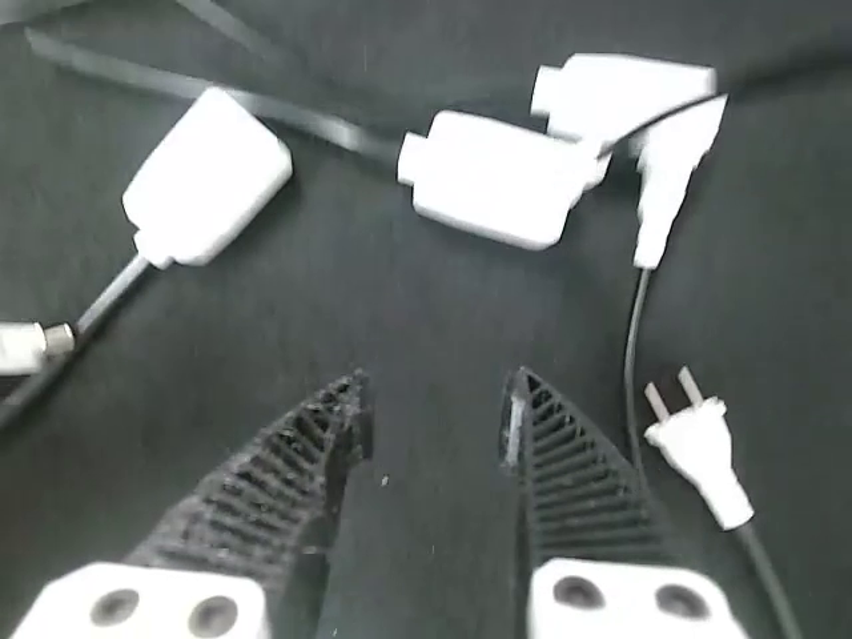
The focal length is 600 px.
* **distance from camera to the angled plug at 619,93:** 18.5 centimetres
* **the white socket overall length:** 5.9 centimetres
* **viewer distance to the white socket:** 19.0 centimetres
* **Distance (the angled plug at 619,93, the white socket at 207,173):** 13.0 centimetres
* **sensor-to-loose two-prong plug at 698,446 distance:** 19.9 centimetres
